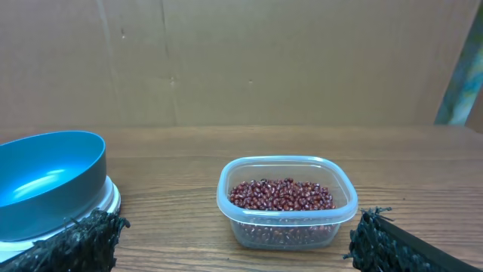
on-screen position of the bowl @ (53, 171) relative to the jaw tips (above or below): above
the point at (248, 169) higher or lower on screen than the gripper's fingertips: higher
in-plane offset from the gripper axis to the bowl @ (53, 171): 283 mm to the left, 131 mm down
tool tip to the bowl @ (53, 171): 391 mm
